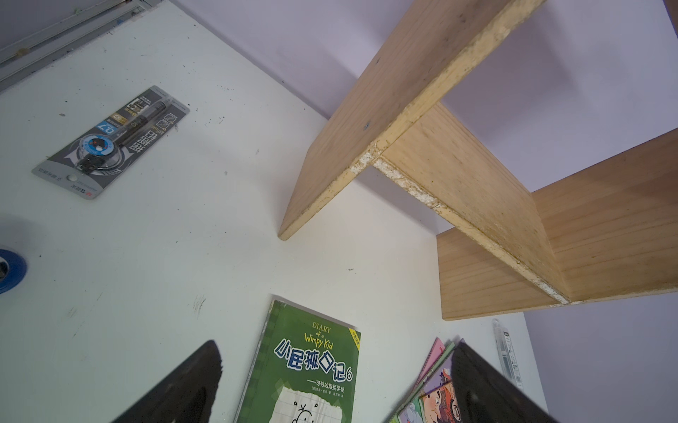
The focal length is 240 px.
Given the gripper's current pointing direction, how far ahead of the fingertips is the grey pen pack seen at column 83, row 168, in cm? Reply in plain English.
Along the gripper's pointing direction, the grey pen pack seen at column 83, row 168 lies ahead of the fingertips by 19.7 cm.
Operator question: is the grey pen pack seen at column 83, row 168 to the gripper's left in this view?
yes
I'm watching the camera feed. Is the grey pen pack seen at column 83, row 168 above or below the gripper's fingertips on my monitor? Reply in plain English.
In the image, the grey pen pack seen at column 83, row 168 is above the gripper's fingertips.
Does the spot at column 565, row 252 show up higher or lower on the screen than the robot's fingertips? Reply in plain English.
In the photo, the spot at column 565, row 252 appears higher than the robot's fingertips.
